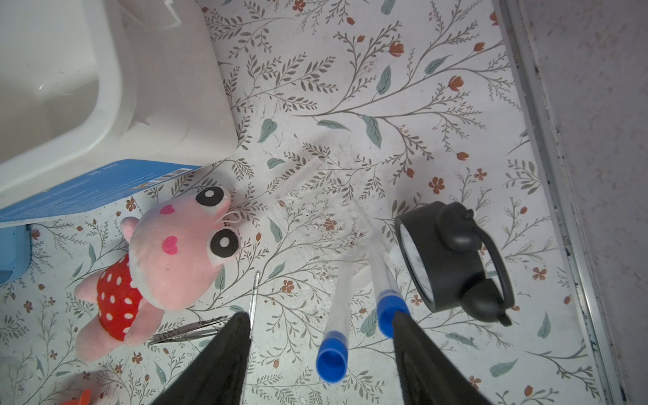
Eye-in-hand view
The vector from the white bin at pixel [115, 88] to the blue label at pixel [88, 189] has a length of 17.0 cm.
The range from the camera to the blue label at pixel [88, 189] is 22.0 cm.
Comparing how far the white bin at pixel [115, 88] and point [315, 223] are from the camera, the farther is point [315, 223].
Comparing point [444, 290] with point [284, 103], the object at greater depth is point [284, 103].
Point [61, 368] sits 33.8 cm from the camera.
From point [358, 354] to point [444, 290] it is 15.3 cm.
